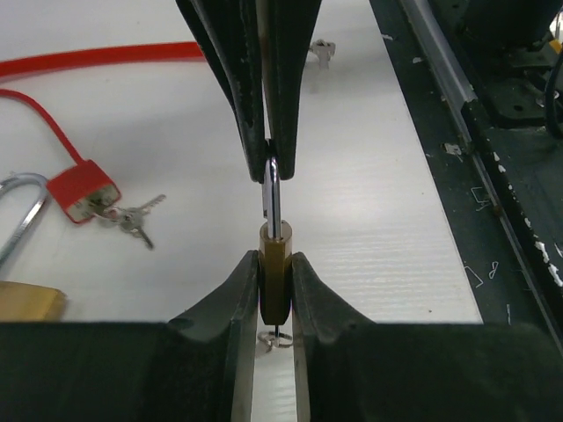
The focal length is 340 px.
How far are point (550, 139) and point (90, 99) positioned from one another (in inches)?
13.90

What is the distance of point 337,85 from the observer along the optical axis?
278mm

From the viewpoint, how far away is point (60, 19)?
36.4 cm

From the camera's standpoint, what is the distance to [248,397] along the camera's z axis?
85 millimetres

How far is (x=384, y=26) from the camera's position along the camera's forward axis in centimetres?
35.2

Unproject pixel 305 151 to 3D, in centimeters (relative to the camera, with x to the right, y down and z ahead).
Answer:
(1.5, -4.5, 24.0)

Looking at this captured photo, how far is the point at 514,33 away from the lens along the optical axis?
25.6 centimetres

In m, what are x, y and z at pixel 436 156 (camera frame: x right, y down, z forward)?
(0.114, -0.045, 0.254)

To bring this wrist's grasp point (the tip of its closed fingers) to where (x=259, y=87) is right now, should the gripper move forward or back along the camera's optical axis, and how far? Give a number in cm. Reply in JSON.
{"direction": "back", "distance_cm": 5.0}

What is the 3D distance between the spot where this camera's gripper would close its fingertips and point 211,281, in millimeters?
59

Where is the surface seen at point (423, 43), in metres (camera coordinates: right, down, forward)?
(0.135, -0.167, 0.327)

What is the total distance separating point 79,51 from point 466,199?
34.8 centimetres

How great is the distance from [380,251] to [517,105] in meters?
0.155

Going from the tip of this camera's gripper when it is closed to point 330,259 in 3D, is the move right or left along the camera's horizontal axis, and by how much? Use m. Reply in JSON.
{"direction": "right", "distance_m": 0.030}

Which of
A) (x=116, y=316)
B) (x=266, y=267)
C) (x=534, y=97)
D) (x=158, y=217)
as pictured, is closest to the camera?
(x=266, y=267)

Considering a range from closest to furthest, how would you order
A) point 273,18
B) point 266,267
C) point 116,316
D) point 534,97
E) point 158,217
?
point 273,18, point 266,267, point 116,316, point 158,217, point 534,97

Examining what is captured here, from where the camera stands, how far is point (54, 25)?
0.359 metres

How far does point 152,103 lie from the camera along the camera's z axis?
279 mm

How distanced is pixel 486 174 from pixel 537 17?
0.406 ft

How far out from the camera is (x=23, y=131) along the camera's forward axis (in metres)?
0.269

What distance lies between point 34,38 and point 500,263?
46.3 centimetres

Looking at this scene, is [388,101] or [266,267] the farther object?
[388,101]

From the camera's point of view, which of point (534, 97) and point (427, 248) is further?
point (534, 97)

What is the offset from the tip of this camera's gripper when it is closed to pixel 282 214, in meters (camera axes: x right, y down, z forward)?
(0.003, -0.020, 0.064)

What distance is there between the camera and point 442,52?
0.961 feet

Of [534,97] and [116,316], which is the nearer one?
[116,316]

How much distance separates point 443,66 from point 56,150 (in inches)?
12.58
